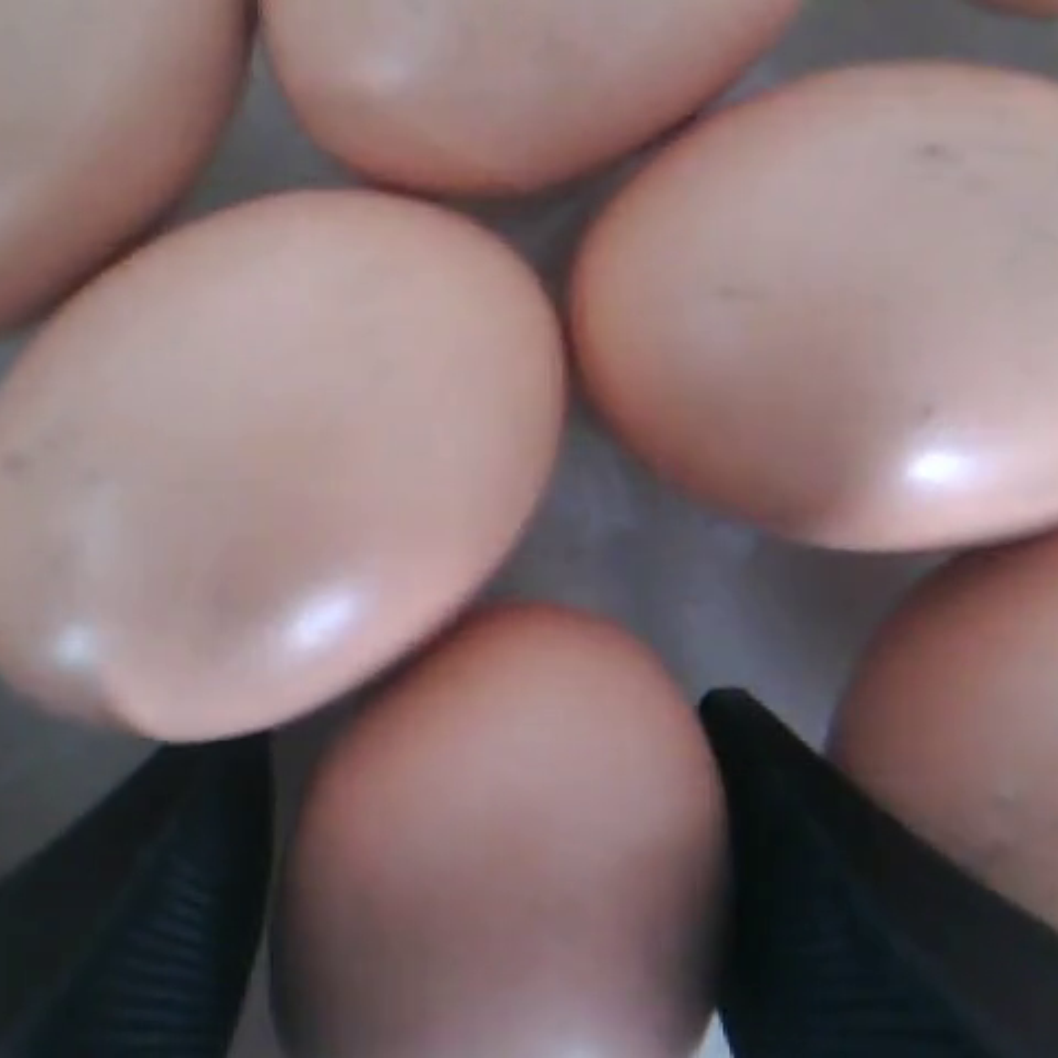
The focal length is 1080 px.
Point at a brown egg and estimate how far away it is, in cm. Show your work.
Pixel: (884, 309)
Endpoints: (881, 67), (881, 549)
Span in the image = 549 − 67 = 482 px
Actual span ≈ 3.9 cm
Depth = focal length × actual span / span in the image = 1080 × 3.9 / 482 = 8.7 cm
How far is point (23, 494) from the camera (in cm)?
8.0
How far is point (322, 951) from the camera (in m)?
0.09
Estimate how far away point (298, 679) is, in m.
0.08
